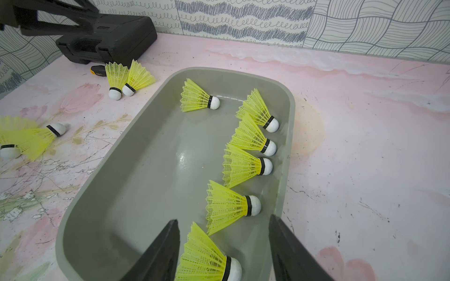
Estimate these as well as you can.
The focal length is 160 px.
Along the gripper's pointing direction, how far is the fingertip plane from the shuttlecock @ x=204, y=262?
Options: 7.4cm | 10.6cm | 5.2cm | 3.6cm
3.6cm
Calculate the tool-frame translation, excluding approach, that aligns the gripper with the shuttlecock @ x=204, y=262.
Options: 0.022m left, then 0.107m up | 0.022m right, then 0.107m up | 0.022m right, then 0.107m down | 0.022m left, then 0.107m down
0.022m left, then 0.107m down
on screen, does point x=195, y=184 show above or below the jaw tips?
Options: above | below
above
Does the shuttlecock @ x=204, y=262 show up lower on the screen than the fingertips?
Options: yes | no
yes
